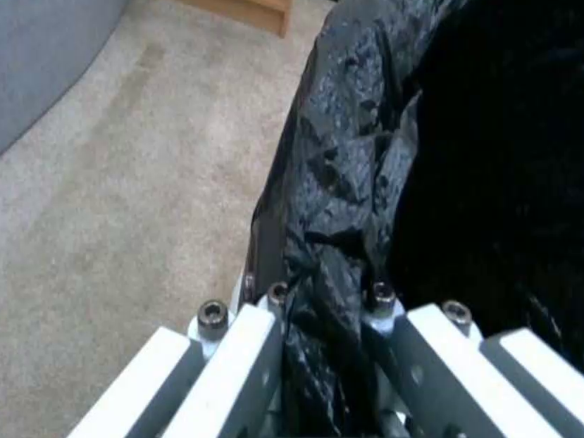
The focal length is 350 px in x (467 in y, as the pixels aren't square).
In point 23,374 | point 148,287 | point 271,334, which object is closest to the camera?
point 271,334

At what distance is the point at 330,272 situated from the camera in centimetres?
9.9

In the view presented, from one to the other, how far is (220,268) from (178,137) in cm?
24.2

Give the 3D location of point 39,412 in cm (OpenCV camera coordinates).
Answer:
(-27.5, 15.8, 36.4)

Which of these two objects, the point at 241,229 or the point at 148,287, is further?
the point at 241,229

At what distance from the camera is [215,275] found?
1.687 ft

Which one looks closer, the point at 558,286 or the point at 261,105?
the point at 558,286

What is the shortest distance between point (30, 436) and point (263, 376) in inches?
15.89

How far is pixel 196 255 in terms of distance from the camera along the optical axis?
52.3cm

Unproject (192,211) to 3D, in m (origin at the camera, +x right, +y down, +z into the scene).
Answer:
(-0.164, -0.010, 0.566)

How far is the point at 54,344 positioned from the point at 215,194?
289 mm

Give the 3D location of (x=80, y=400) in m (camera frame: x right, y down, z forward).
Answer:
(-0.240, 0.155, 0.382)

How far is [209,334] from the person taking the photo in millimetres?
94

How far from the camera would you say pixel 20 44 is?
50.5 centimetres

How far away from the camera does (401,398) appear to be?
9.5 centimetres

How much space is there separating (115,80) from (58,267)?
1.169 ft

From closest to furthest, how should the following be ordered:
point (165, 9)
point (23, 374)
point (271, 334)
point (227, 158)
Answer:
1. point (271, 334)
2. point (23, 374)
3. point (227, 158)
4. point (165, 9)

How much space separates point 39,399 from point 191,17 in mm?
773

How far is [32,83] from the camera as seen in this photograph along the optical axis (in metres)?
0.544

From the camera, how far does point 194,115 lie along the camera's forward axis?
699 millimetres

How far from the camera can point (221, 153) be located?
2.162 feet

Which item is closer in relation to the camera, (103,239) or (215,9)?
(103,239)

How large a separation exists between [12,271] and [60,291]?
6.7cm
